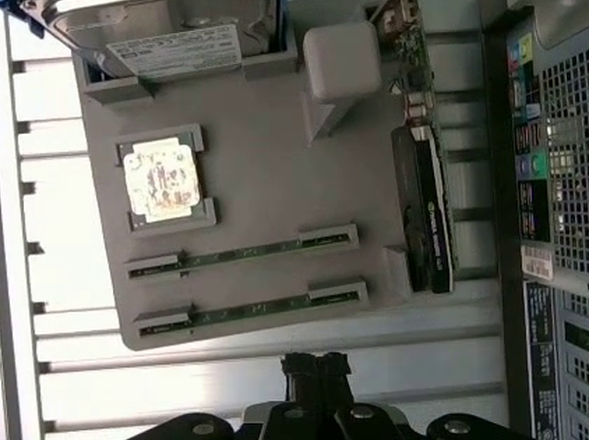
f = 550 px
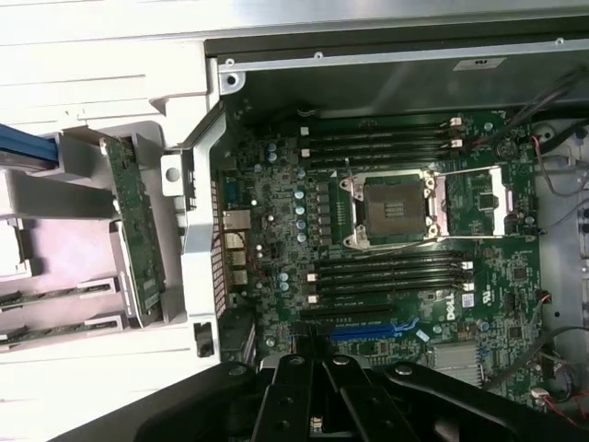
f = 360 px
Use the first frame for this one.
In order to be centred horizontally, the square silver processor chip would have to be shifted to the right.
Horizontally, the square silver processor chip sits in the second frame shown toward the right.
